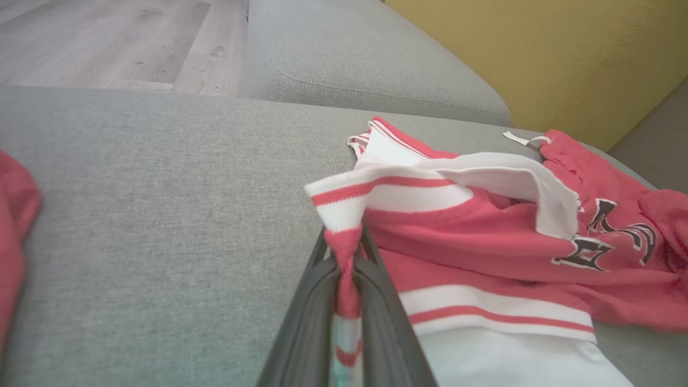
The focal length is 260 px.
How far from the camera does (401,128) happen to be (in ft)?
0.93

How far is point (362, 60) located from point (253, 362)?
0.49 metres

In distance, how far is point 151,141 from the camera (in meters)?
0.17

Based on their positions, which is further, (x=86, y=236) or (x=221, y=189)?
(x=221, y=189)

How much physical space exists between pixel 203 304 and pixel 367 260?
7.7 cm

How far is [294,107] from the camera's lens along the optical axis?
0.26 metres

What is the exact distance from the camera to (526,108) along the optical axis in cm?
59.6

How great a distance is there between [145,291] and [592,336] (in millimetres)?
214

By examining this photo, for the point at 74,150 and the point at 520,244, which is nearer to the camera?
the point at 520,244

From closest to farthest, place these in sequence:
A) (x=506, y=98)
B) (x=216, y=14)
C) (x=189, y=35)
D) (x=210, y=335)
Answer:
(x=210, y=335) < (x=506, y=98) < (x=189, y=35) < (x=216, y=14)

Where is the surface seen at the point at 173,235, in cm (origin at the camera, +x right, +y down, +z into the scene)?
(-8.4, 1.5, 12.7)

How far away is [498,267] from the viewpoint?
0.13m

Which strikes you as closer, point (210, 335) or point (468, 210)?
point (210, 335)

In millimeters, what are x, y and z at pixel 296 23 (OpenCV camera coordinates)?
(-99, -373, 530)

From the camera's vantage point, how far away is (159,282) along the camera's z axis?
0.365 feet

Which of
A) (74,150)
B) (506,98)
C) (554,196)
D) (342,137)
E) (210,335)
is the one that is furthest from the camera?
(506,98)

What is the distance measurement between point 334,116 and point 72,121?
20.2cm

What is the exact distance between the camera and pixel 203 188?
0.15 metres

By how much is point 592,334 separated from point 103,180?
271 mm

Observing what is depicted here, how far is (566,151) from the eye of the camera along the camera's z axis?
30.6cm

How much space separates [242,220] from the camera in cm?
14.3

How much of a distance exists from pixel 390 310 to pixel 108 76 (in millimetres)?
1219

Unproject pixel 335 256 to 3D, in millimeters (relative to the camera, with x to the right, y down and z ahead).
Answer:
(-3, 16, 83)
